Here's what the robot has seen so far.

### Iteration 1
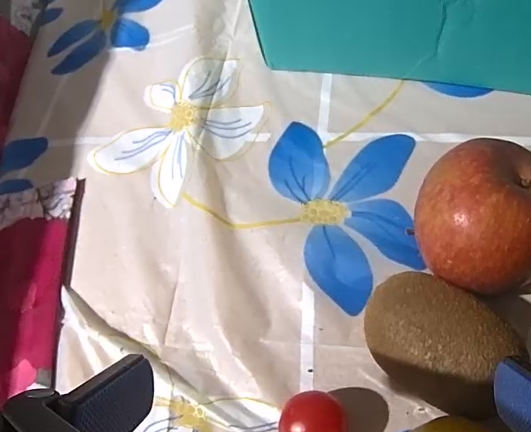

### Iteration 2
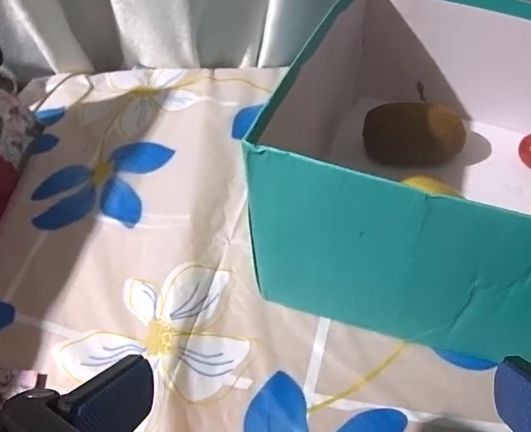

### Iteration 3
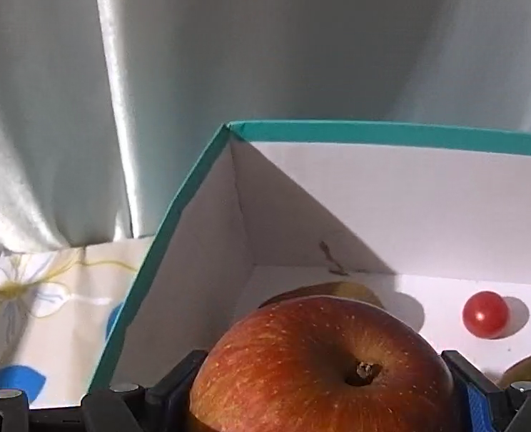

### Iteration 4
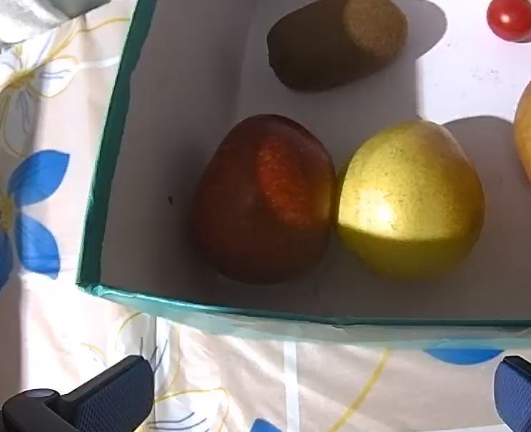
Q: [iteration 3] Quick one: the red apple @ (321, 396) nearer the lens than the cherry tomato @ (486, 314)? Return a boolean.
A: true
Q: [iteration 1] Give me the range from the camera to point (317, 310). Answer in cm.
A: ~23.7 cm
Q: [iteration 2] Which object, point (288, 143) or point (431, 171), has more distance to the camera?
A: point (431, 171)
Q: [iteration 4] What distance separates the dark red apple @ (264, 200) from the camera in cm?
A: ~19.5 cm
